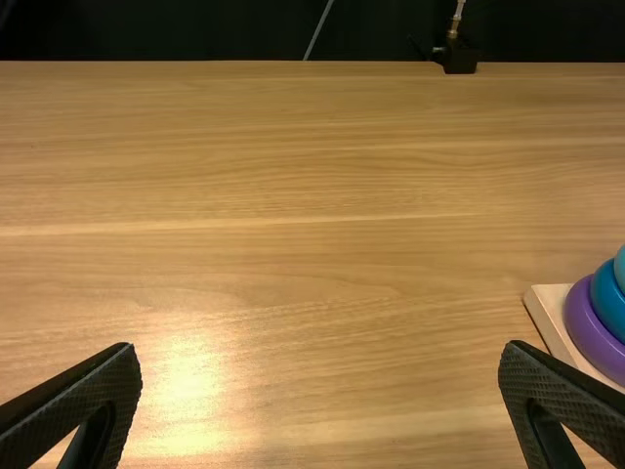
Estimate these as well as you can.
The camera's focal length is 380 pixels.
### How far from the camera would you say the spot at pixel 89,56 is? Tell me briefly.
I'd say 55.3 cm.

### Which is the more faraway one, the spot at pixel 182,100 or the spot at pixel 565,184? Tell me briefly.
The spot at pixel 182,100 is farther.

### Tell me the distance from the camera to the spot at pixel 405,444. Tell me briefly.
Maybe 19.3 cm.

